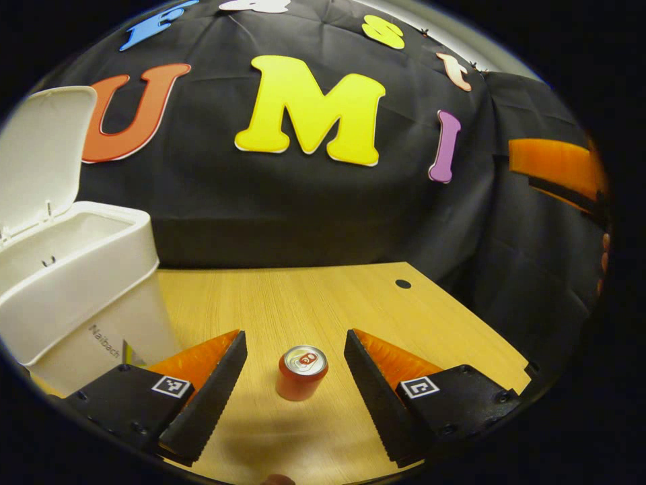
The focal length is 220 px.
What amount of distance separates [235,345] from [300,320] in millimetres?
325

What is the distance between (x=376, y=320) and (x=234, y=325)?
308 millimetres

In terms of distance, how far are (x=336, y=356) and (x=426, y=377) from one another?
0.321 metres

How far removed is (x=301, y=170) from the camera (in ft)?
1.476

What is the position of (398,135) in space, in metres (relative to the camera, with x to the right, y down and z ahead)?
(0.208, -0.323, 0.487)

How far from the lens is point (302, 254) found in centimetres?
56.5

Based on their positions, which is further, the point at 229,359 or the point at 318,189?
the point at 318,189

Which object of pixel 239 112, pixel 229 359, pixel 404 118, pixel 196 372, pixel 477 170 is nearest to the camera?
pixel 196 372

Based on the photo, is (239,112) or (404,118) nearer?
(239,112)

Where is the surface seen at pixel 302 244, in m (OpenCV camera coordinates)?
(-0.052, 0.005, 0.547)

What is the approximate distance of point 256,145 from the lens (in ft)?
1.276

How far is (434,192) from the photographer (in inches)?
23.91

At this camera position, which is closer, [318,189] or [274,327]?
[274,327]

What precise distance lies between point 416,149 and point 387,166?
0.407 ft

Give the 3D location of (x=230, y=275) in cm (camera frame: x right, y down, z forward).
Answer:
(-23.9, 9.6, 51.5)

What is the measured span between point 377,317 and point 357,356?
1.251ft

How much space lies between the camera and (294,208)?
486 millimetres

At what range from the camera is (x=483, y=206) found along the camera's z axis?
631mm

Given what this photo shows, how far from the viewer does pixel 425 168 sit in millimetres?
563

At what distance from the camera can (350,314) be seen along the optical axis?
460mm

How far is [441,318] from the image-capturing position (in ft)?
1.562

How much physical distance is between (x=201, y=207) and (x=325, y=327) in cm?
39.1

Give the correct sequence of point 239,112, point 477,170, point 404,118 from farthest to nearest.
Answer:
point 477,170 → point 404,118 → point 239,112
